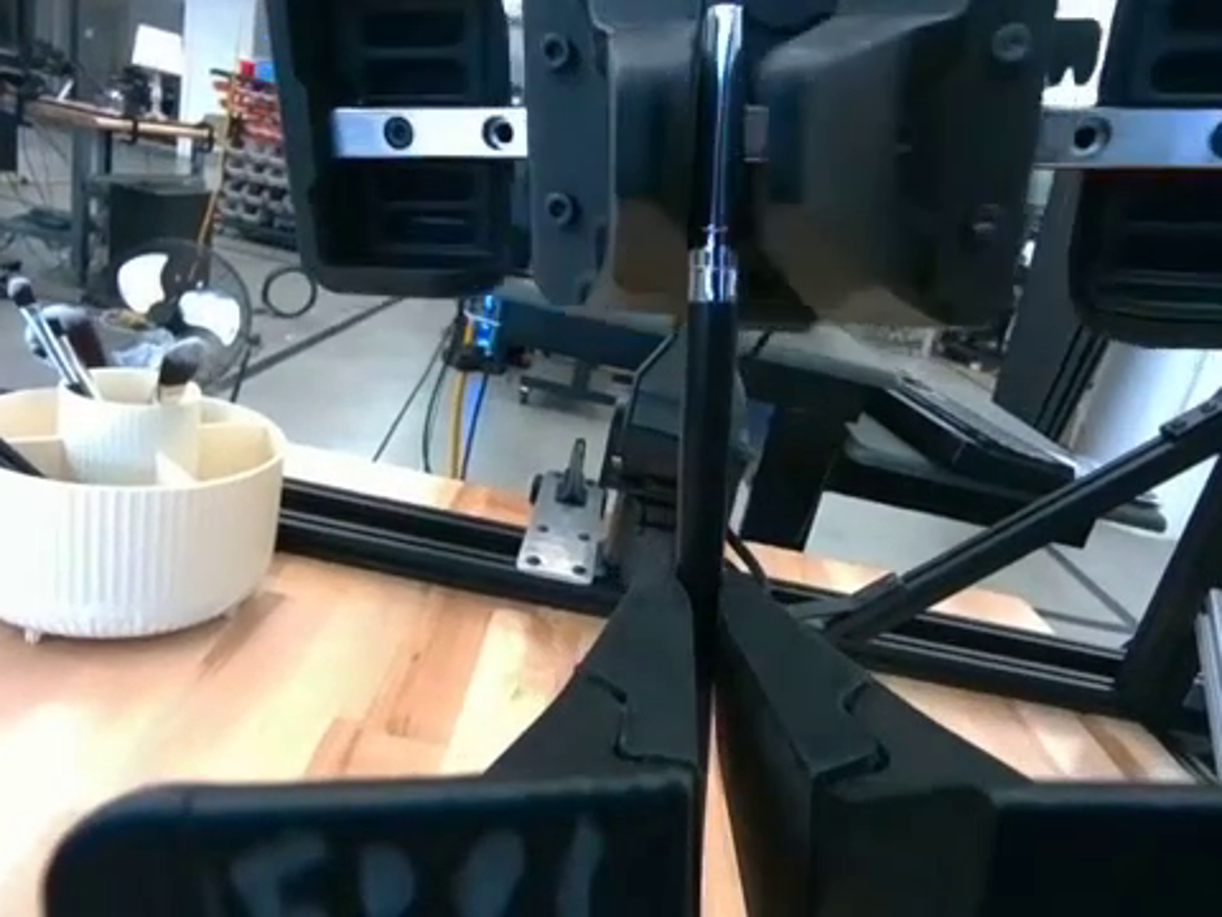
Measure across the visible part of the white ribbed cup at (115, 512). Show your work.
Real size ≈ 13.0 cm
Opposite edges: (115, 368), (115, 638)
Size in pixels = 638 − 368 = 270 px
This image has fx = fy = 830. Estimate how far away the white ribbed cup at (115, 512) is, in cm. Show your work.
Distance = focal length × real size / size in pixels = 830 × 13.0 / 270 = 40.0 cm
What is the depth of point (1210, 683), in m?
0.515
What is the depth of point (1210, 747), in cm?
54.4
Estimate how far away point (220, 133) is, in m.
4.389
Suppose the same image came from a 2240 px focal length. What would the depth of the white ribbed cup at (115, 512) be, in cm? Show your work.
Distance = focal length × real size / size in pixels = 2240 × 13.0 / 270 = 107.9 cm
